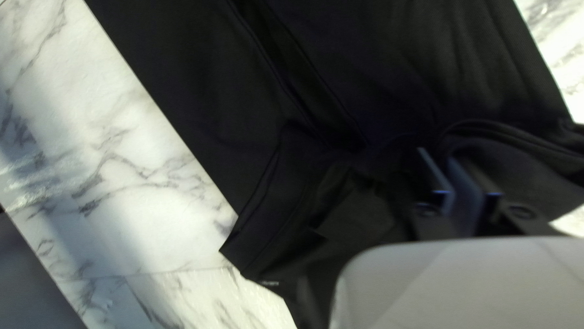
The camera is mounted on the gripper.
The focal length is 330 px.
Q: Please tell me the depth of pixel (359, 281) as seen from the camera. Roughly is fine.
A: Pixel (359, 281) sits about 7 cm away.
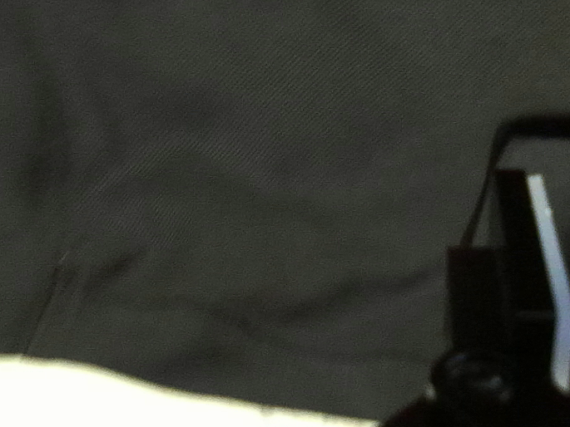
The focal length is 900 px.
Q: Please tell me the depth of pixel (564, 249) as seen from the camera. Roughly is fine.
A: Pixel (564, 249) sits about 23 cm away.
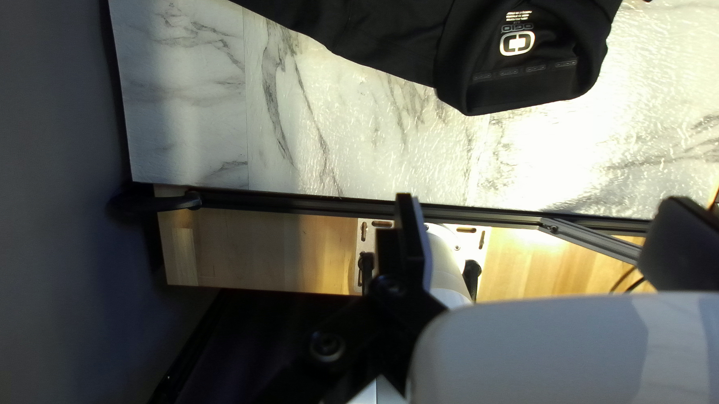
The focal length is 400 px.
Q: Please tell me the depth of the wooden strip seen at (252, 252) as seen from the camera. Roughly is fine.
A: The wooden strip seen at (252, 252) sits about 60 cm away.
